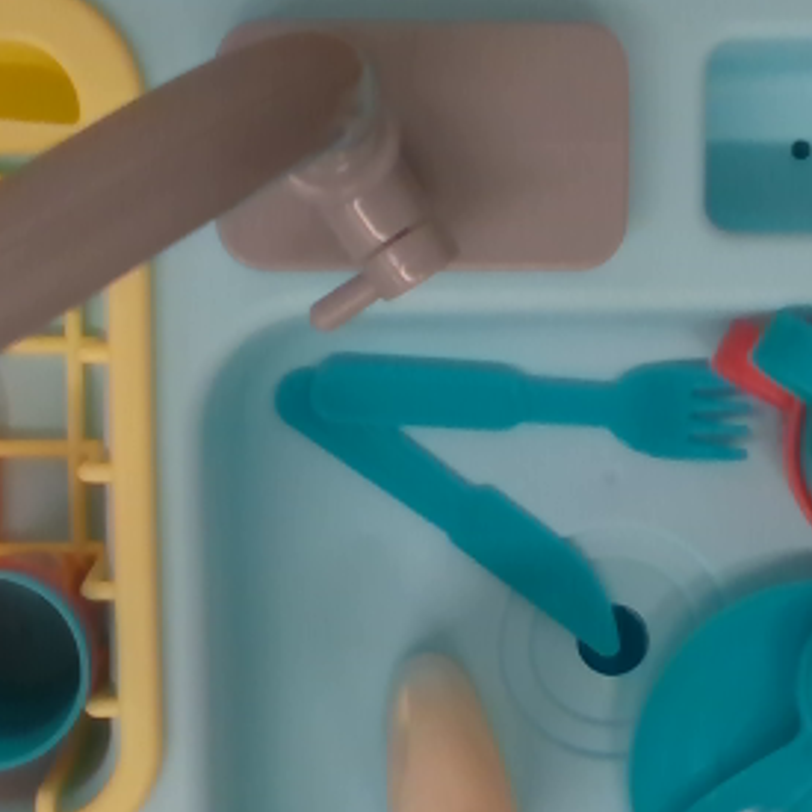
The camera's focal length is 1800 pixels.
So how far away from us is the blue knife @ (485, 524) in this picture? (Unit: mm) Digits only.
450

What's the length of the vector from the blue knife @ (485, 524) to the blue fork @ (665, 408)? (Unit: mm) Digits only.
53

